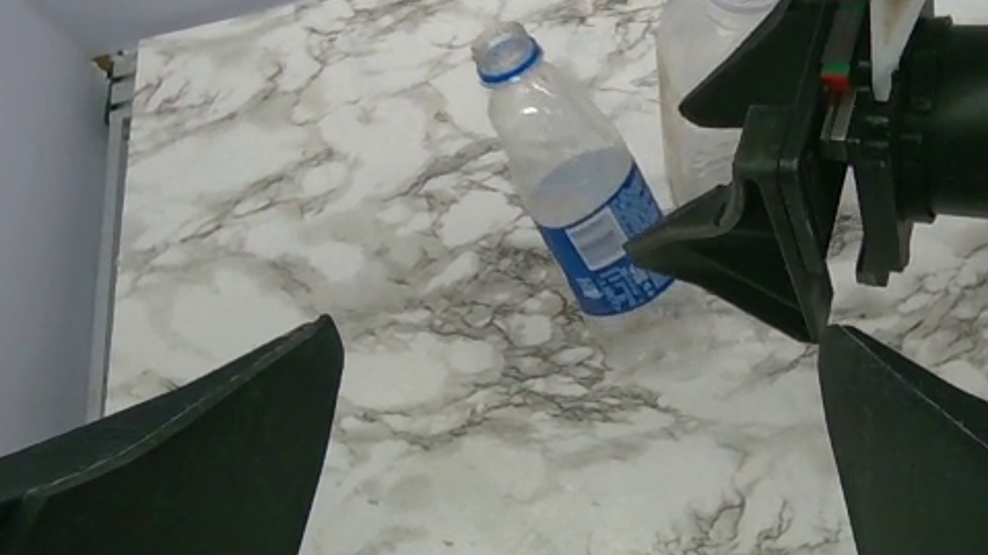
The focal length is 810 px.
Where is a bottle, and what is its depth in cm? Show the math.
Position in the image: (582, 188)
Edges: (521, 200), (624, 143)
Apparent size = √((624 - 521)² + (200 - 143)²) = 118 px
True size ≈ 5.8 cm
Depth = focal length · true size / apparent size = 810 · 5.8 / 118 = 39.8 cm
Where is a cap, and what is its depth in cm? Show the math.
Position in the image: (506, 52)
Edges: (477, 71), (529, 34)
Apparent size = √((529 - 477)² + (71 - 34)²) = 64 px
True size ≈ 2.9 cm
Depth = focal length · true size / apparent size = 810 · 2.9 / 64 = 36.7 cm
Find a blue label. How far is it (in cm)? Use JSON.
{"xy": [588, 248], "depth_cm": 41.8}
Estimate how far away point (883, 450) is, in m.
0.115
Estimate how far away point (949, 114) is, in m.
0.219
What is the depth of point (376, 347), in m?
0.535
